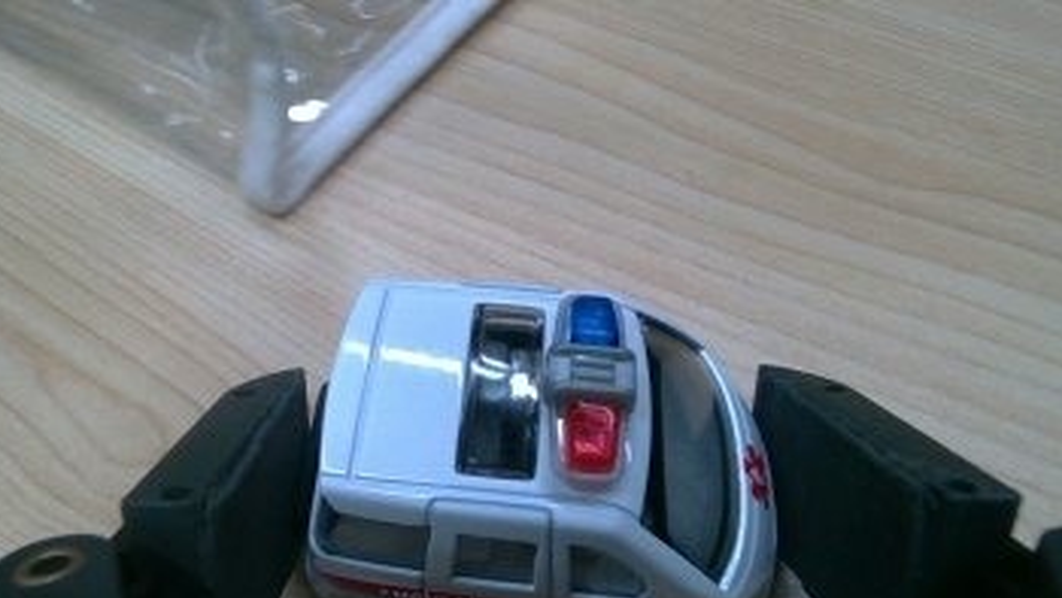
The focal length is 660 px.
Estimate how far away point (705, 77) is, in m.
0.158
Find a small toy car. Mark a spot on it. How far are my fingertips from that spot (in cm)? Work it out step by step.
Where the fingertips would meet: at (524, 402), depth ≈ 11.2 cm
Small toy car: at (541, 502), depth ≈ 7.2 cm
Ahead = object depth - fingertip depth = 7.2 - 11.2 = -4.0 cm
Right of the fingertips ≈ -0.1 cm
Down from the fingertips ≈ 0.9 cm
Straight-line distance = sqrt(ahead^2 + right^2 + down^2) = sqrt((-4.0)^2 + (-0.1)^2 + 0.9^2) = 4.1 cm
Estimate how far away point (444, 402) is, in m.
0.078
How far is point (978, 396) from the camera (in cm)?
11.5
